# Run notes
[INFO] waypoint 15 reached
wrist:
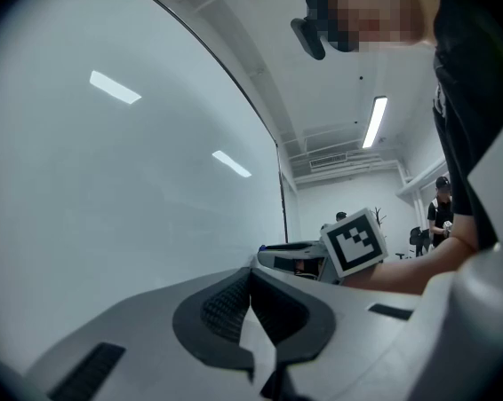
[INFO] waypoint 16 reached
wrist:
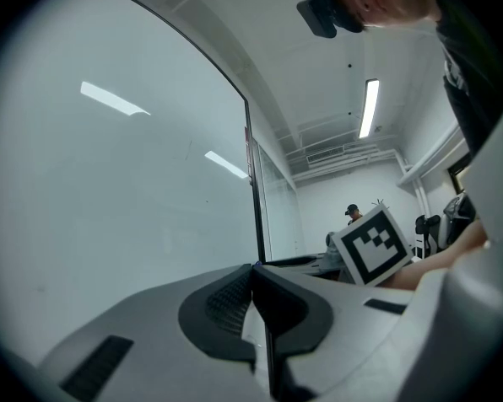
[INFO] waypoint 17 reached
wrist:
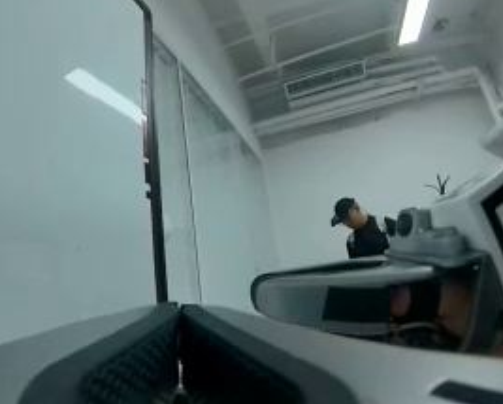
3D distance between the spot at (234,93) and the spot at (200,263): 196.8 cm
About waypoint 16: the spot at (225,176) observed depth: 20.1 cm
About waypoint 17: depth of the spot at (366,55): 327.2 cm
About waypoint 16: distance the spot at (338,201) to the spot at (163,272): 356.1 cm
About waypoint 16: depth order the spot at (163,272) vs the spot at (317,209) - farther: The spot at (317,209)
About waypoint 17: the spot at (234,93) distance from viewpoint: 275.6 cm
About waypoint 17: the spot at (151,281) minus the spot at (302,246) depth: -306.9 cm
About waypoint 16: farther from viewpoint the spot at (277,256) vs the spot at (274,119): The spot at (274,119)
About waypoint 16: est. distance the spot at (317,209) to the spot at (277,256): 228.9 cm
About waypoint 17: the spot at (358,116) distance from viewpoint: 357.0 cm
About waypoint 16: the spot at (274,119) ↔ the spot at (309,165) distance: 141.1 cm
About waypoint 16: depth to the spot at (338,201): 283.3 cm
